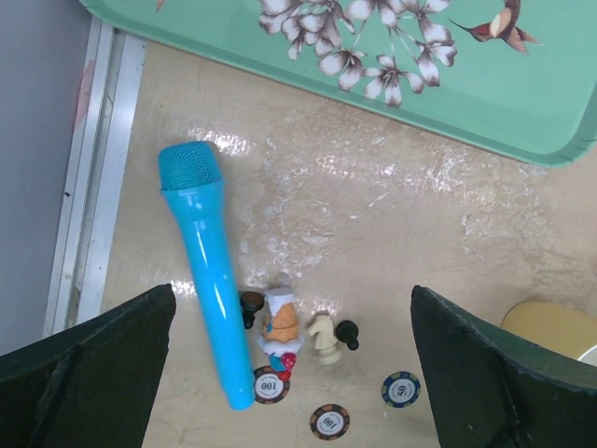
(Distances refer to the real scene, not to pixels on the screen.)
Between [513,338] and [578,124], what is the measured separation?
0.35 metres

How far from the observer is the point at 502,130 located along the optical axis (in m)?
0.34

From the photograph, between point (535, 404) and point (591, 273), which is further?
point (591, 273)

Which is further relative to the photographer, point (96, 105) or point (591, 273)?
point (591, 273)

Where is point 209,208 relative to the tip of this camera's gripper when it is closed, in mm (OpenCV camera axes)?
(-64, -37, 152)

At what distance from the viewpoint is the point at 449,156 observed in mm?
350

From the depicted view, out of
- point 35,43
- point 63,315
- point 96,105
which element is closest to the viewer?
point 35,43

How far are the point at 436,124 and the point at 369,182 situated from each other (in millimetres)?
74

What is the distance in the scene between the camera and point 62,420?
82mm

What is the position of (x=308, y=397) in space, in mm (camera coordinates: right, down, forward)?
(10, 168, 388)

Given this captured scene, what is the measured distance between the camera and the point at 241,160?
1.100ft

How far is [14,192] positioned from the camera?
302 millimetres

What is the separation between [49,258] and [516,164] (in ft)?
1.40

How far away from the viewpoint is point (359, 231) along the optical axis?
1.173 ft

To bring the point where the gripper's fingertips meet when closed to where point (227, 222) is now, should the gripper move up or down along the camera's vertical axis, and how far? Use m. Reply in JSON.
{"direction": "up", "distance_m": 0.027}

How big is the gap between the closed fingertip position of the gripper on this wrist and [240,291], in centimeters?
22.0

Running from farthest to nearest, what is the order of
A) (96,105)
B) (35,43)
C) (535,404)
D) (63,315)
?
(63,315) → (96,105) → (35,43) → (535,404)

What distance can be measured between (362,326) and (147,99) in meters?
0.27

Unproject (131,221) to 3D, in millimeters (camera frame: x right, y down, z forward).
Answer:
(-139, -2, 338)

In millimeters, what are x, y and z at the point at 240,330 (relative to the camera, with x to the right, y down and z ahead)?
(-49, 90, 338)

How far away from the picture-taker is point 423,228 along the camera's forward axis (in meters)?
0.36

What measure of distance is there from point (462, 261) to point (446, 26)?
0.21 metres

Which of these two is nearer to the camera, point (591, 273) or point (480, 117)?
point (480, 117)

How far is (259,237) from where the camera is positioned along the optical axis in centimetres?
35.0

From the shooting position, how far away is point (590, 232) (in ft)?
1.24

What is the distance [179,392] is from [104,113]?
25.5cm

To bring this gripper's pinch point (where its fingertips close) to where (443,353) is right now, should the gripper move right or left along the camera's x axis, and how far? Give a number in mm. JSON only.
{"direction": "right", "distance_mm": 43}
